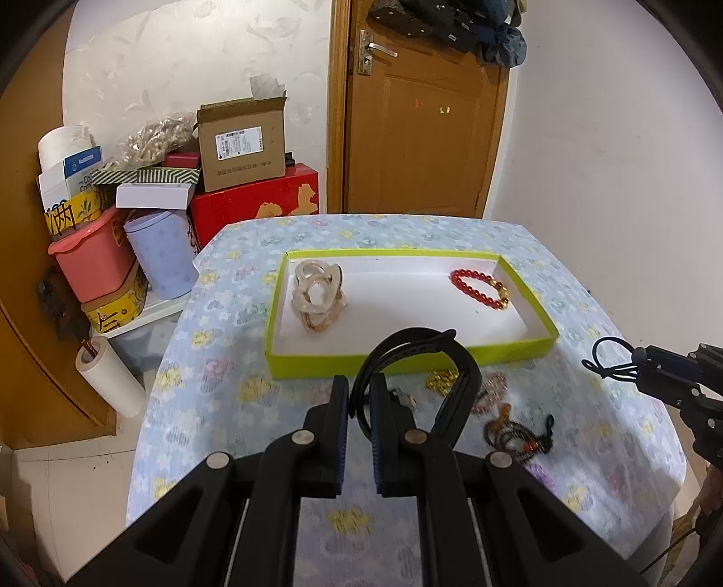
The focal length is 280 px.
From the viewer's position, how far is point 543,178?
1.005 m

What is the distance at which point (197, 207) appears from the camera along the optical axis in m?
0.638

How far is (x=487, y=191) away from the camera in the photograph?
4.175 feet

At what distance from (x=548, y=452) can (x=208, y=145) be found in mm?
873

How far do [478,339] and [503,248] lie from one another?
0.240 m

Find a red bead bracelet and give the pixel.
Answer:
(481, 289)

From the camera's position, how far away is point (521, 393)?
214 mm

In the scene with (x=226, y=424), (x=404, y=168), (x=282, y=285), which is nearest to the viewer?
(x=226, y=424)

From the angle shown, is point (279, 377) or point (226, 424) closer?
point (226, 424)

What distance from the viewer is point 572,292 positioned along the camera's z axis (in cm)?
33.7

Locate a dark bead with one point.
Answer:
(639, 356)

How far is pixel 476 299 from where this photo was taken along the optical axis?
306mm

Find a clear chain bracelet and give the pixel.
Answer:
(319, 296)

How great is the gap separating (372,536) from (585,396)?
244 millimetres

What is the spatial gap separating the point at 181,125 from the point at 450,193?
1.143 metres

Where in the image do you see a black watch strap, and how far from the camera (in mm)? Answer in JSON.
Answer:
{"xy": [421, 362], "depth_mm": 221}

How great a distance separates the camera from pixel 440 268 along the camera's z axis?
337mm

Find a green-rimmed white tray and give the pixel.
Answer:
(398,364)

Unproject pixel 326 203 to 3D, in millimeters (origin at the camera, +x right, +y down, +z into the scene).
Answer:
(-121, -406, 1006)

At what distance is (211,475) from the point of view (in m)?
0.058

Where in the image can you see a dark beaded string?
(515, 433)

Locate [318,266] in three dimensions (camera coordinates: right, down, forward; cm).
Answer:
(-4.1, -4.5, 28.6)

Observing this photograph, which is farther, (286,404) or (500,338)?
(500,338)
